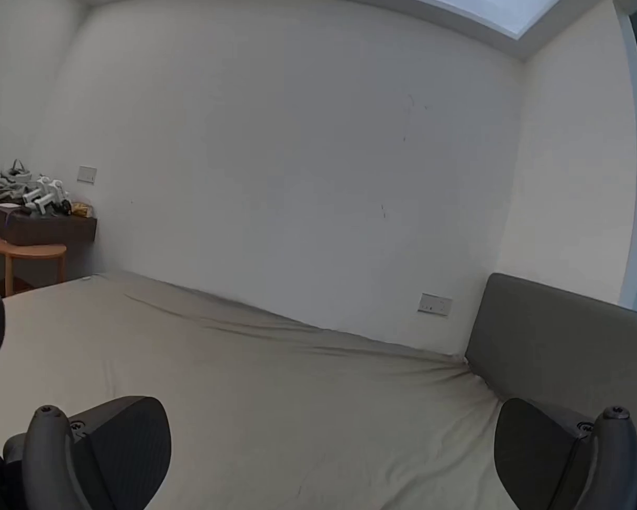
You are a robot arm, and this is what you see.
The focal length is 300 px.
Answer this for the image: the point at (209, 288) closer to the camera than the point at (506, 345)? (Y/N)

N.

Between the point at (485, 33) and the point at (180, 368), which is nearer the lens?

The point at (180, 368).

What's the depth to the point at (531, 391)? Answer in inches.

32.8 inches.

